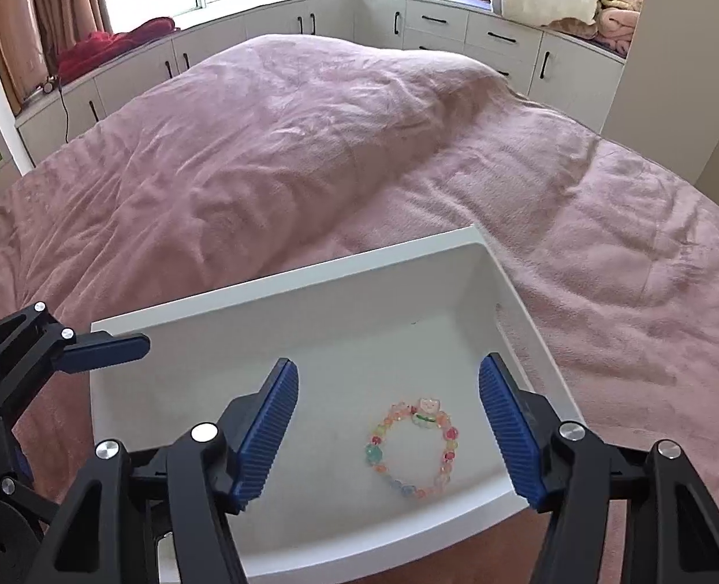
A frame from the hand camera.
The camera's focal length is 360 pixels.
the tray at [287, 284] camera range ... 22 centimetres
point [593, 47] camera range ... 89 centimetres
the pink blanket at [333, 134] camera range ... 41 centimetres
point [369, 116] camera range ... 44 centimetres
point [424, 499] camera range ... 24 centimetres
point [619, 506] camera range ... 20 centimetres
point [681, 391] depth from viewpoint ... 25 centimetres
